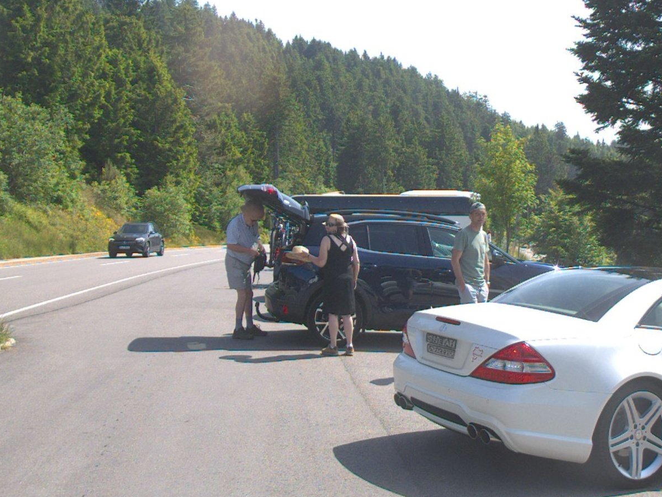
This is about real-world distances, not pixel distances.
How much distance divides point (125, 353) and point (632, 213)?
44.9 ft

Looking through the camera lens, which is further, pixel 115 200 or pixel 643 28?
pixel 115 200

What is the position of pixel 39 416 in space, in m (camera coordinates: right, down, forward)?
(-2.28, 1.26, 7.21)

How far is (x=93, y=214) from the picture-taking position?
61559mm

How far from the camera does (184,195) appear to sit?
7500 centimetres

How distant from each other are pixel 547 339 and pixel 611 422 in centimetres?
60

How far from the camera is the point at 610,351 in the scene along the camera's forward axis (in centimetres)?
547

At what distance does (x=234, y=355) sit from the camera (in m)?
10.4

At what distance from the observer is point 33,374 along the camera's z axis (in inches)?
361

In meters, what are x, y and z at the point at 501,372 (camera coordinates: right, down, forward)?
(1.01, 0.70, 5.28)

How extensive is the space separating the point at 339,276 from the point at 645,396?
209 inches

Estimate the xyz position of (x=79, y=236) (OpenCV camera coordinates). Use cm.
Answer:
(-1478, -66, 5379)

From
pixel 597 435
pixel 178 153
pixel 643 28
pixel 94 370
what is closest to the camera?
pixel 597 435

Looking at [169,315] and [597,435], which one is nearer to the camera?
[597,435]

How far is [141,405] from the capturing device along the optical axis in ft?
25.3

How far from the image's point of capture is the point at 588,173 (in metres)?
20.8

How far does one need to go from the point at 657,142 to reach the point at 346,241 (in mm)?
10451

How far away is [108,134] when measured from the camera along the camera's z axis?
7786 centimetres

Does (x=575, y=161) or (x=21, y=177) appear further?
(x=21, y=177)

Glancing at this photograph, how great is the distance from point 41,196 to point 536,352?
173 feet

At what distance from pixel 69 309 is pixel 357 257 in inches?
270

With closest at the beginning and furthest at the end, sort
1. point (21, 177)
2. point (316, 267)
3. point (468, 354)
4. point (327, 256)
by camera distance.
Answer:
point (468, 354), point (327, 256), point (316, 267), point (21, 177)

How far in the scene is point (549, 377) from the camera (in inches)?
210
